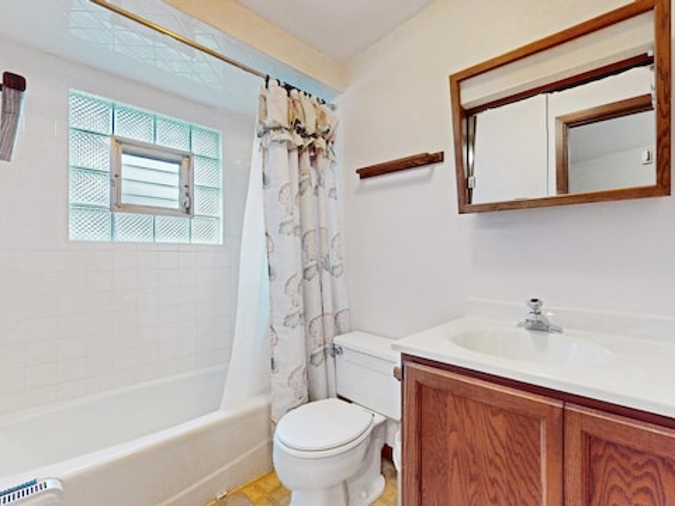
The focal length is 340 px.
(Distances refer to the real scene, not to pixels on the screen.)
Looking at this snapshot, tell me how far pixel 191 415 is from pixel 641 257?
248cm

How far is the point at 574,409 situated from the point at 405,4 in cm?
178

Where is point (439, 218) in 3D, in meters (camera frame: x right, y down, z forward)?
(0.48, -0.16, 1.55)

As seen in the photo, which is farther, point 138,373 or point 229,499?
point 138,373

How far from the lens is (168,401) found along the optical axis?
87.4 inches

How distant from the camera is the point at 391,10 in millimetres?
1640

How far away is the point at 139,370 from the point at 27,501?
108 cm

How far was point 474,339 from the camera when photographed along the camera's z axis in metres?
1.21

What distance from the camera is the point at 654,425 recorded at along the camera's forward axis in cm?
61

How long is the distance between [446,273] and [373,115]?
0.96 metres

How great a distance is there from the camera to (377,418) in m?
1.56

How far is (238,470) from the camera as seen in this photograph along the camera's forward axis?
1686 millimetres

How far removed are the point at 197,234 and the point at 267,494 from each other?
161 cm

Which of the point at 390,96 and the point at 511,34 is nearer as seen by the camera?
the point at 511,34

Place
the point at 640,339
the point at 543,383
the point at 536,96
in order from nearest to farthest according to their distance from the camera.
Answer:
the point at 543,383 < the point at 640,339 < the point at 536,96

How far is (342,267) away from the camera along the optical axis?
6.61 feet

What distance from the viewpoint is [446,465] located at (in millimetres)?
931

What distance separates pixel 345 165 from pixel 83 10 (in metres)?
1.30

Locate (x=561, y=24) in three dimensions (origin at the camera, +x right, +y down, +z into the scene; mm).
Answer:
(813, -823, 1163)

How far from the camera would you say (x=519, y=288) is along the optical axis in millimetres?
1283

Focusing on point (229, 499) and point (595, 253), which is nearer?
point (595, 253)

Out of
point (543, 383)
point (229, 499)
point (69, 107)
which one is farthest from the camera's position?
point (69, 107)

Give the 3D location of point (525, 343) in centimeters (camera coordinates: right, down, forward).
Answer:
(68, 32, 117)
